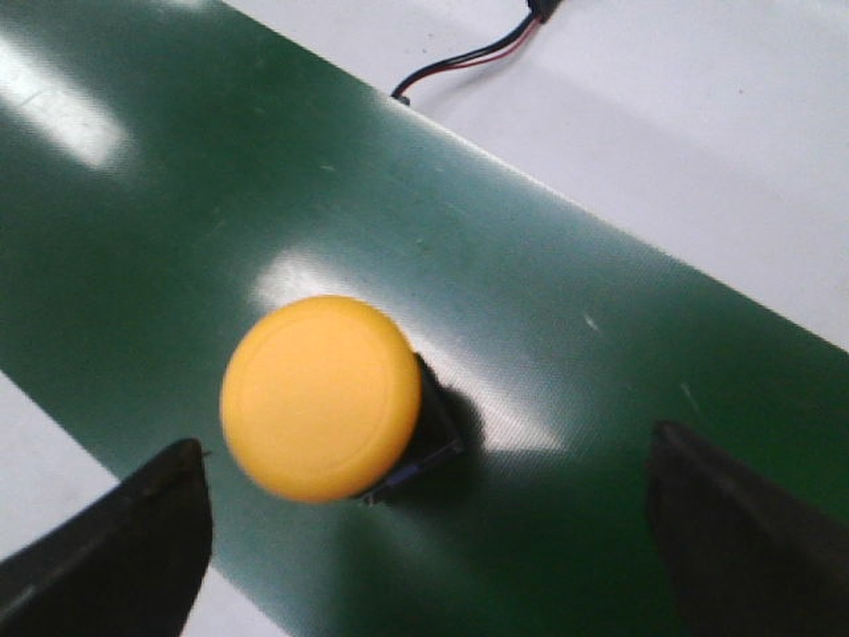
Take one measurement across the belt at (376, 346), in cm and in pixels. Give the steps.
True span ≈ 14.8 cm
Edges: (240, 590), (483, 156)
Apparent span = √((483 − 240)² + (590 − 156)²) = 497 px
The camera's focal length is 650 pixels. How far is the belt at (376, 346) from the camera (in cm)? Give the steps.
Distance = focal length × true span / apparent span = 650 × 14.8 / 497 = 19.4 cm
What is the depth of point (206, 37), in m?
0.237
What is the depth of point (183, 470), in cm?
10.1
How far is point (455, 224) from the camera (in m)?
0.204
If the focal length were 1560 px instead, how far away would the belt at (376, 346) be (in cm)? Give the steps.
Distance = focal length × true span / apparent span = 1560 × 14.8 / 497 = 46.5 cm
